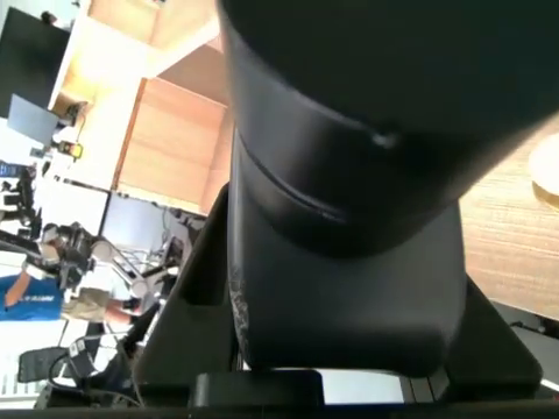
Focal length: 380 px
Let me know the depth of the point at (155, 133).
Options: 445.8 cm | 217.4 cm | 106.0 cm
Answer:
106.0 cm
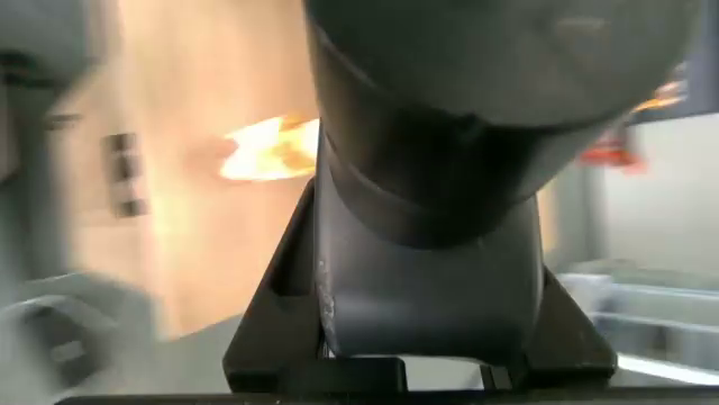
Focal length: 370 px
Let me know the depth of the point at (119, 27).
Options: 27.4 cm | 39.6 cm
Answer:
39.6 cm
